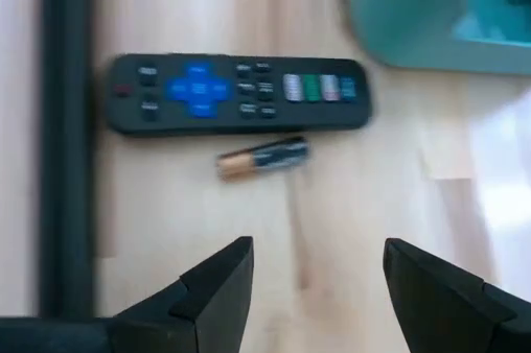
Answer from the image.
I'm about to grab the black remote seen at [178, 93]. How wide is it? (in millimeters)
about 40 millimeters

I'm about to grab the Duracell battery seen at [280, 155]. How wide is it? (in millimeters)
about 13 millimeters

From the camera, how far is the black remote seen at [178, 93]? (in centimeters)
about 16.0 centimeters

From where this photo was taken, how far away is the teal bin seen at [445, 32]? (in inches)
about 6.7 inches

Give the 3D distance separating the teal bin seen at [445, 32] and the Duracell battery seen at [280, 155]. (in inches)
about 4.1 inches

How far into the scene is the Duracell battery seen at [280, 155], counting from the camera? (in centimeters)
about 17.8 centimeters

